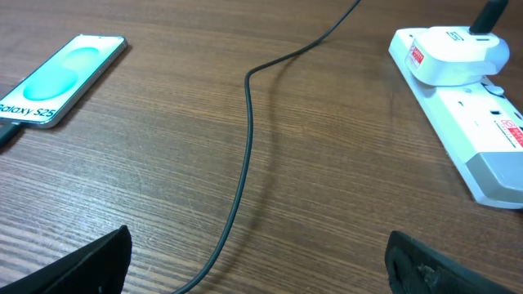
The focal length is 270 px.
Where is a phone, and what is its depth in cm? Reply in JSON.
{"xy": [37, 103], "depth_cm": 24.1}
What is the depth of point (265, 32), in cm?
33.8
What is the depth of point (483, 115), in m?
0.21
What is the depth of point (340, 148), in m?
0.22
